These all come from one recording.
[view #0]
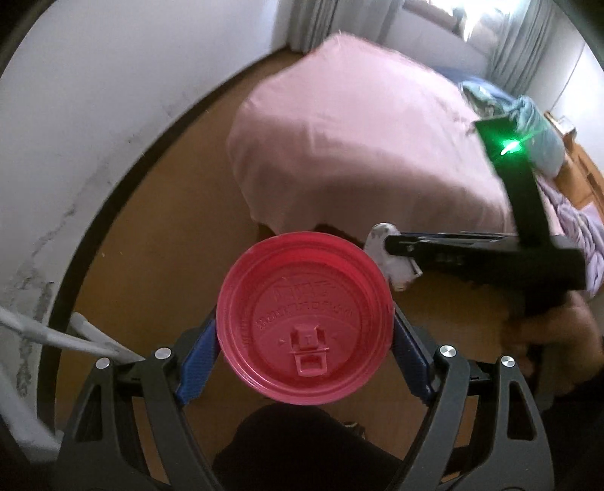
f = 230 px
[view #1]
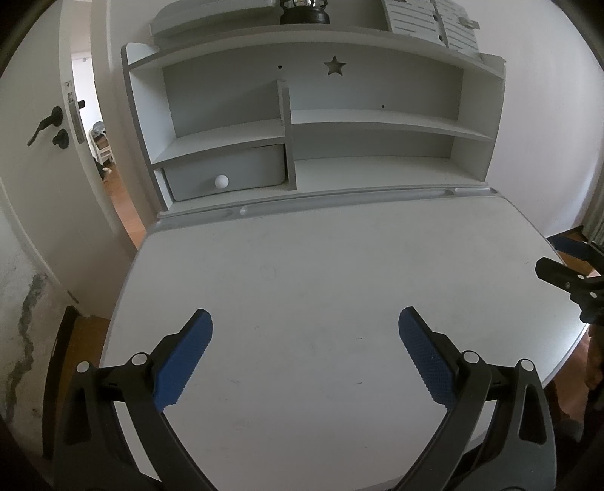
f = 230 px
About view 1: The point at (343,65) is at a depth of 38cm.
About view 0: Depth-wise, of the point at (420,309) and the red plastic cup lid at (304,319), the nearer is the red plastic cup lid at (304,319).
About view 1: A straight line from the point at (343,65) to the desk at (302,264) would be 43cm long.
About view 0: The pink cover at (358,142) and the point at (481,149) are 73cm apart.
